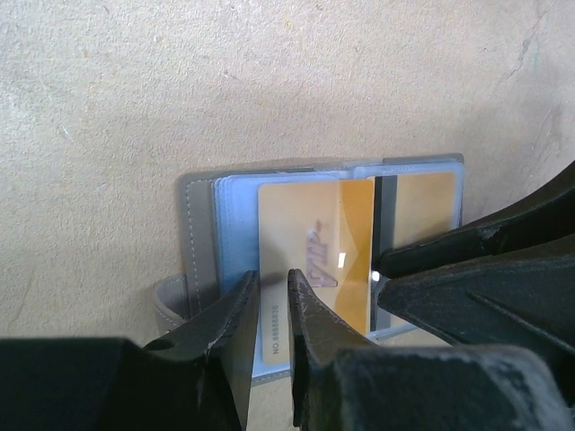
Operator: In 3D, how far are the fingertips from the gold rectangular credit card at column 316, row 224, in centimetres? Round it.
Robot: Something like 3 cm.
